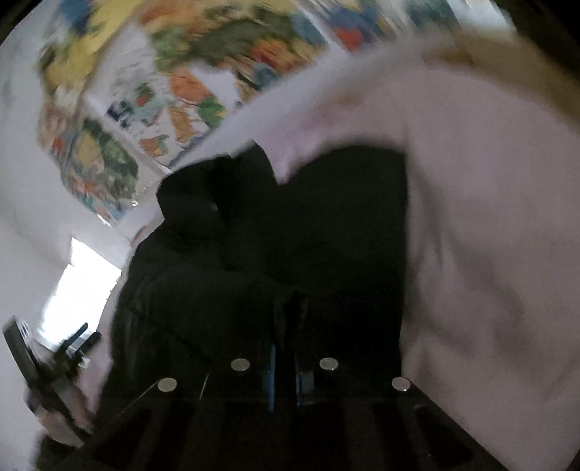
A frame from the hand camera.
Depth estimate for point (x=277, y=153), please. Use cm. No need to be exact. Close to 37 cm.
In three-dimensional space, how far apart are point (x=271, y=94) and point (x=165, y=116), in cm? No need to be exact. That's roughly 26 cm.
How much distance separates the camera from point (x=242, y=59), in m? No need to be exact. Maybe 0.36 m.
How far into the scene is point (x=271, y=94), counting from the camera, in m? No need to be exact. Around 0.41 m.
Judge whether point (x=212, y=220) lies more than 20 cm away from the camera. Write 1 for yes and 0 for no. 1
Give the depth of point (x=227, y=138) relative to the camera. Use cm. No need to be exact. It's about 50 cm away.
